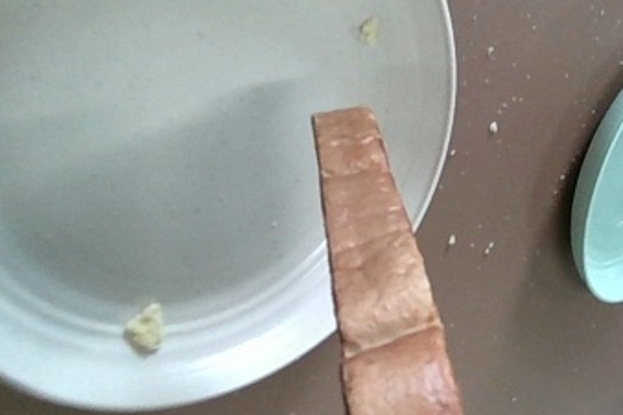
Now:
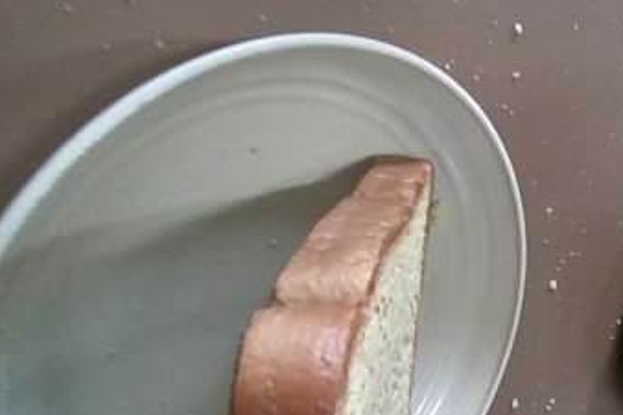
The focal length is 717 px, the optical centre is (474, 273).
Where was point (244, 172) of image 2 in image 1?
out of view
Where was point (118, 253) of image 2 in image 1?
[46, 16]
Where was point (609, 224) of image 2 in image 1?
[554, 74]
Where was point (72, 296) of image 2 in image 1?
[1, 50]
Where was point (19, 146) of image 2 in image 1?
out of view
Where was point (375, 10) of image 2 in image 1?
out of view
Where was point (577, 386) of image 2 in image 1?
[517, 235]
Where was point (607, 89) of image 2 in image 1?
out of view
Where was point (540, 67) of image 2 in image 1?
out of view
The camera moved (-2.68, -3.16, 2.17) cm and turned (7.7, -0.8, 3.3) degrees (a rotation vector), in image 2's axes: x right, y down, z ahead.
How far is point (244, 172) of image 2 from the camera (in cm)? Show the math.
In image 1: out of view, so can't triangulate
Depth ≈ 20.0 cm
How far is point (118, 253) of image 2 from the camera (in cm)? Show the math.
In image 1: (46, 16)
Lens distortion: small
Without the rotation = (46, 16) rotated by (-7.7, 0.8, -3.3) degrees = (63, 145)
Disparity in y = 145 − 253 = -108 px
Pixels from centre = 145 − 273 = -128 px
Depth = (focal length × move down − pixels from centre × move ahead) / disparity = (717 × (-3.16) − (-128) × 2.17) / (-108) = (-2265.72 − (-277.76)) / (-108) = -1987.96 / (-108) = 18.4 cm
